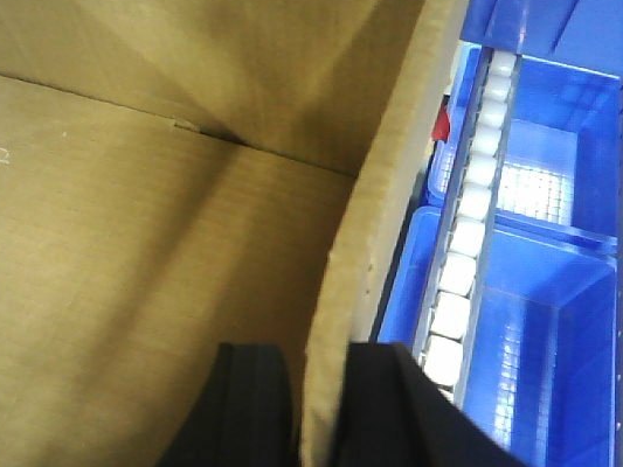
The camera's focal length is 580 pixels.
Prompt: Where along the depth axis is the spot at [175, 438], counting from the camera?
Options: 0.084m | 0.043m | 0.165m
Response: 0.084m

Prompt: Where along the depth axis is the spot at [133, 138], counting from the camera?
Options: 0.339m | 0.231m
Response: 0.339m

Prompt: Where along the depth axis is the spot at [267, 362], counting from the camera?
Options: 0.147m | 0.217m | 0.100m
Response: 0.100m

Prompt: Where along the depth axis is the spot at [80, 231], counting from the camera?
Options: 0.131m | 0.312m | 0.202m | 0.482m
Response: 0.312m

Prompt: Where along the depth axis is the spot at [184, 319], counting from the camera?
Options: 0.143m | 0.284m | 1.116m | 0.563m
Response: 0.284m

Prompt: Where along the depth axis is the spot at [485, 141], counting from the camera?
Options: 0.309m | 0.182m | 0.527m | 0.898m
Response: 0.527m

